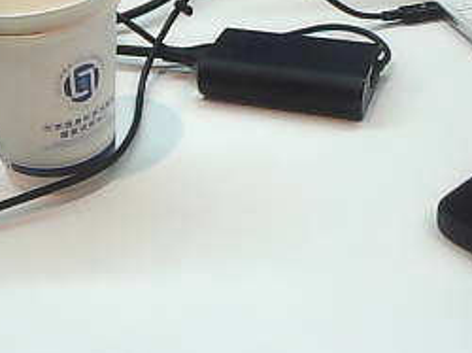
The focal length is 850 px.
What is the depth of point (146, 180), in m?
0.397
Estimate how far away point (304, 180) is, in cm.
38.9
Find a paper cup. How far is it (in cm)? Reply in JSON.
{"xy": [44, 42], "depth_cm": 34.7}
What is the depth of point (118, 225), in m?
0.369
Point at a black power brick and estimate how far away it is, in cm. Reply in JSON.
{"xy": [301, 72], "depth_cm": 43.5}
